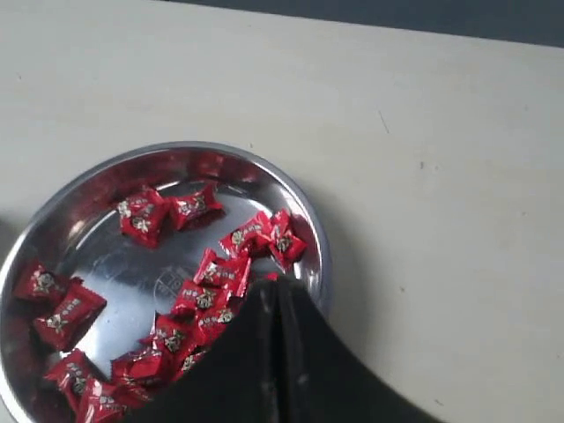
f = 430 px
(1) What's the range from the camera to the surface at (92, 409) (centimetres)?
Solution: 27.2
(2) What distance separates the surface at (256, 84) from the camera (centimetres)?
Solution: 44.1
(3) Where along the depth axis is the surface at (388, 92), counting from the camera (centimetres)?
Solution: 42.0
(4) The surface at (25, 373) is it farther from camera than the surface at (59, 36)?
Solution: no
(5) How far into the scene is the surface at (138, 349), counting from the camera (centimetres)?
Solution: 30.4
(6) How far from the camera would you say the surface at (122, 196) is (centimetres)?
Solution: 36.9
